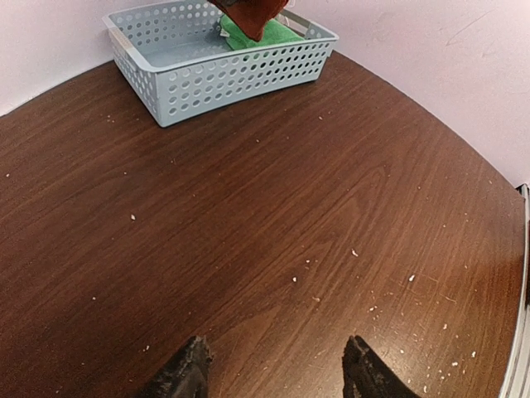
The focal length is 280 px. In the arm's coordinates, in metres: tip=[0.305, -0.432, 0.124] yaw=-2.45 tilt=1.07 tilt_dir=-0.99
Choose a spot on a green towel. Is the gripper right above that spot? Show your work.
Green towel: at (277, 33)
Going straight down, the gripper lands at: (244, 368)
Offset right in the image ≈ 0.011 m
Offset up in the image ≈ 0.417 m
Image right, in the arm's axes = (cos(yaw), sin(yaw)) = (cos(-2.45), sin(-2.45)) = (-0.770, -0.638)
Image up, in the arm's axes = (-sin(yaw), cos(yaw)) = (0.638, -0.770)
Move = offset right × image right + offset up × image up = 0.011 × (-0.770, -0.638) + 0.417 × (0.638, -0.770) = (0.258, -0.328) m
New position = tip + move = (0.305, -0.432) + (0.258, -0.328) = (0.563, -0.760) m
Length of the move = √(0.258² + (-0.328)²) = 0.417 m
Lined up (within 0.02 m)? 0.417 ≥ 0.02, so no
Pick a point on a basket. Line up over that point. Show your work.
Basket: at (183, 70)
Going straight down, the gripper lands at: (244, 368)
Offset right in the image ≈ -0.086 m
Offset up in the image ≈ 0.238 m
Image right, in the arm's axes = (cos(yaw), sin(yaw)) = (cos(-2.45), sin(-2.45)) = (-0.770, -0.638)
Image up, in the arm's axes = (-sin(yaw), cos(yaw)) = (0.638, -0.770)
Move = offset right × image right + offset up × image up = -0.086 × (-0.770, -0.638) + 0.238 × (0.638, -0.770) = (0.218, -0.128) m
New position = tip + move = (0.305, -0.432) + (0.218, -0.128) = (0.523, -0.560) m
Length of the move = √(0.218² + (-0.128)²) = 0.253 m
Lined up before moving (within 0.02 m)? 0.253 ≥ 0.02, so no
